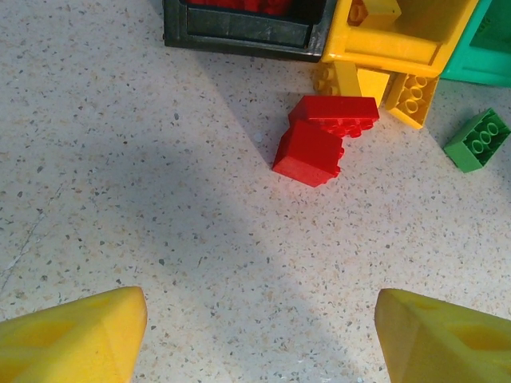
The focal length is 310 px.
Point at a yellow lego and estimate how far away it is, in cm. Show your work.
Position in the image: (412, 92)
Opposite edges: (390, 90), (430, 104)
Apparent size = √((430 - 390)² + (104 - 90)²) = 42 px
Real size ≈ 3.8 cm
Distance from the camera = focal length × real size / apparent size = 310 × 3.8 / 42 = 28.0 cm
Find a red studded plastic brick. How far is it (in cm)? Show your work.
Position in the image: (309, 153)
Opposite edges: (280, 142), (338, 166)
Apparent size = √((338 - 280)² + (166 - 142)²) = 63 px
Real size ≈ 4.6 cm
Distance from the camera = focal length × real size / apparent size = 310 × 4.6 / 63 = 22.6 cm
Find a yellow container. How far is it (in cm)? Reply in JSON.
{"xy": [416, 44], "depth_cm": 25.9}
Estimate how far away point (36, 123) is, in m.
0.20
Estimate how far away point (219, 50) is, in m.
0.23
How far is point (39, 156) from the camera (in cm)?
19.7
